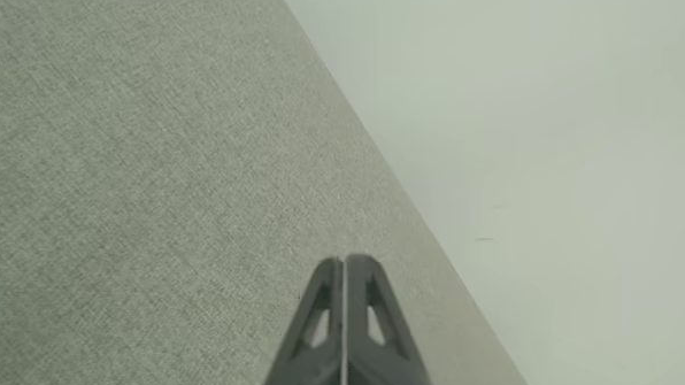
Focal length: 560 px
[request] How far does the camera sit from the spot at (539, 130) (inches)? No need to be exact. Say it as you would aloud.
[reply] twenty-four inches
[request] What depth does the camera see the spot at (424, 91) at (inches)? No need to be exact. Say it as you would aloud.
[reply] twenty-four inches
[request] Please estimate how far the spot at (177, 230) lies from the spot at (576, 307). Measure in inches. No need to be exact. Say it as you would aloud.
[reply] twenty-four inches
